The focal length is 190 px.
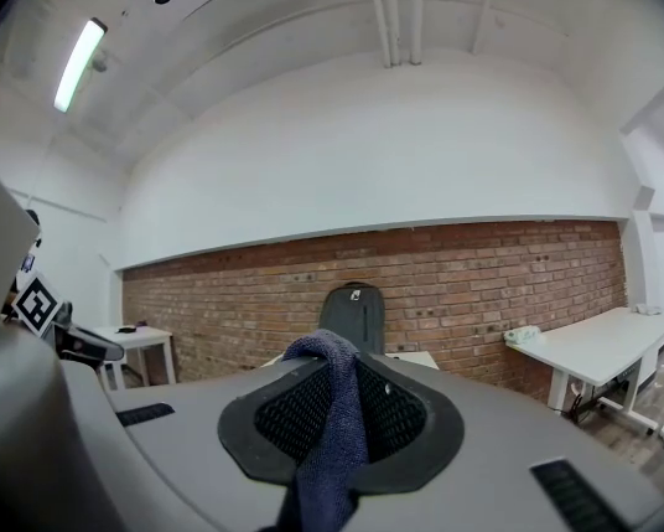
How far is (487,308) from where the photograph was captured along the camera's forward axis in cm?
79.9

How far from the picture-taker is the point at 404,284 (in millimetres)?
944

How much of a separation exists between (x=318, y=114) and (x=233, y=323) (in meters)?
1.523

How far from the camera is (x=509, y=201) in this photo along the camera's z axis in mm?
698

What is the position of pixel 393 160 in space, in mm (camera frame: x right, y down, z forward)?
(318, -557, 881)

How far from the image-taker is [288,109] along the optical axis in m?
1.128

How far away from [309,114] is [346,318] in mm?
1295

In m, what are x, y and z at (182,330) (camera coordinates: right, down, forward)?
(-1.304, 0.559, 1.366)

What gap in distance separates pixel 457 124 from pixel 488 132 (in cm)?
19.6

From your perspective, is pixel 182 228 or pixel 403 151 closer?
pixel 403 151

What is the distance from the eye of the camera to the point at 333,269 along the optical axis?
1061mm

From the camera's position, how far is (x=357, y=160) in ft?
3.062

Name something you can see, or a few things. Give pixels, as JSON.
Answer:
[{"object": "dark blue fabric cloth", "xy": [326, 458]}]

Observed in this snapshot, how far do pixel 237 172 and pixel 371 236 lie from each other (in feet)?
3.339

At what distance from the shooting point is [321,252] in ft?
3.590

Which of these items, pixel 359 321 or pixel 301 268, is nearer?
pixel 359 321

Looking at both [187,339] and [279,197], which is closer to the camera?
[279,197]

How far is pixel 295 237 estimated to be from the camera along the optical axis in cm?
103.6
